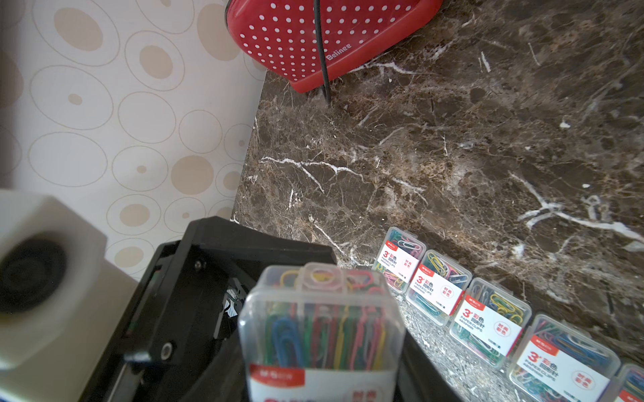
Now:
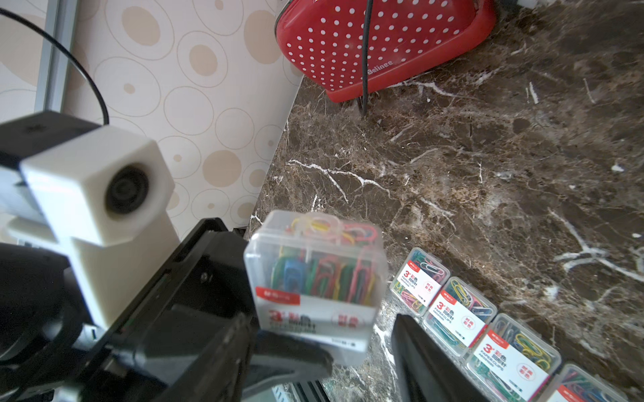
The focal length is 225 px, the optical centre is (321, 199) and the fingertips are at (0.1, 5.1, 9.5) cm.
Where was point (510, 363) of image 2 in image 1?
[487, 324]
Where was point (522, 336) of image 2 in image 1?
[496, 296]
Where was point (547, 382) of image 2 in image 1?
[521, 335]
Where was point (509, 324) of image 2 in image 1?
[484, 286]
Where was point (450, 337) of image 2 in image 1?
[432, 308]
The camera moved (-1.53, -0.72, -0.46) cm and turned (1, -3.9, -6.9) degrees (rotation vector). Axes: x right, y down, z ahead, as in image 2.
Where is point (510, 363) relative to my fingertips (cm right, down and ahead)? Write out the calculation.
In image 1: (487, 324)
Lens distortion: small, but non-square pixels can throw off triangulation
Estimated depth: about 21.9 cm
Right of the camera: about 18.5 cm
Down from the camera: about 15.0 cm
From the fingertips = (right, down, depth) - fingertips = (18.5, 15.0, 21.9) - (0.1, 5.1, 9.5) = (18.4, 9.9, 12.4) cm
Between the fingers? no
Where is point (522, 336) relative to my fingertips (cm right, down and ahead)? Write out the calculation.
In image 1: (496, 296)
Lens distortion: small, but non-square pixels can throw off triangulation
Estimated depth: about 22.0 cm
Right of the camera: about 19.7 cm
Down from the camera: about 12.6 cm
From the fingertips = (right, down, depth) - fingertips = (19.7, 12.6, 22.0) - (0.1, 5.1, 9.5) = (19.6, 7.5, 12.5) cm
Between the fingers? no
